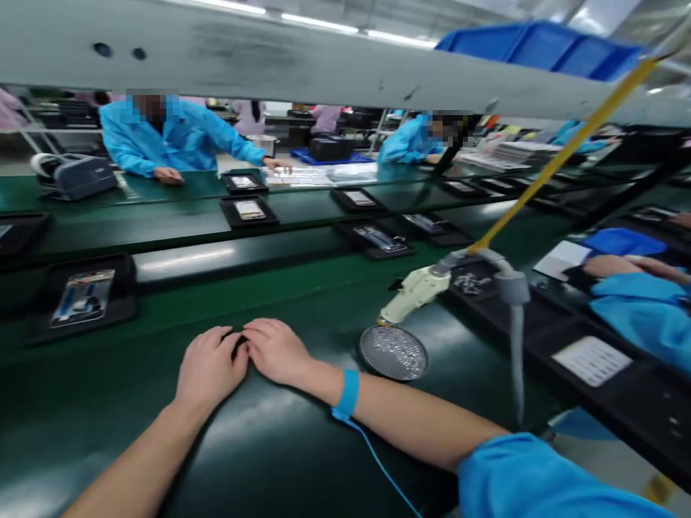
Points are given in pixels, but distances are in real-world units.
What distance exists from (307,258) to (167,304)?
0.342 meters

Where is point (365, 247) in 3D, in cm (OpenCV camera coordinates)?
(5.3, -4.5, 69.0)

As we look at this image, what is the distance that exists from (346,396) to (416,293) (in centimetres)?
20.1

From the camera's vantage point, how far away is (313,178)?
1115mm

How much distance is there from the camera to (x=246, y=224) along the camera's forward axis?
0.673 m

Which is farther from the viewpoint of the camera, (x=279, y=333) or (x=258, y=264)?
(x=258, y=264)

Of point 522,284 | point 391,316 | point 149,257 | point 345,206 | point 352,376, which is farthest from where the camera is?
point 345,206

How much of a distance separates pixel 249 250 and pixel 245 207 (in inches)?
11.27

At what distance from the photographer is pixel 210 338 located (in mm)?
319

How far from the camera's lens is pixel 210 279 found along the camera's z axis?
0.451 m

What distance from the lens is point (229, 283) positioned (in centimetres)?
45.2

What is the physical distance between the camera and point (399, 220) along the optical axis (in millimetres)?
886

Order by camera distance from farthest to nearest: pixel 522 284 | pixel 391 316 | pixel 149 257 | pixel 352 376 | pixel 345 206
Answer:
pixel 345 206 → pixel 149 257 → pixel 391 316 → pixel 352 376 → pixel 522 284

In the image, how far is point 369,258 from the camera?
657mm

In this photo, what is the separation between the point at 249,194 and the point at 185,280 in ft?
1.816

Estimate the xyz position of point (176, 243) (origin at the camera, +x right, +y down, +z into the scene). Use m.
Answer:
(-0.456, -0.058, 0.547)

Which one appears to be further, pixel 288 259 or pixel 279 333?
pixel 288 259

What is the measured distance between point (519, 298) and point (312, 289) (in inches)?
14.02

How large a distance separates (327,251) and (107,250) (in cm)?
56.6

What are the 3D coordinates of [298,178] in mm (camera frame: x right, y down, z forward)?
(-220, -500, 1056)

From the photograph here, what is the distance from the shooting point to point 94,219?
1.798 feet

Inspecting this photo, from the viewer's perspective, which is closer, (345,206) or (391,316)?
(391,316)

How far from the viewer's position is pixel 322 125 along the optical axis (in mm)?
3885
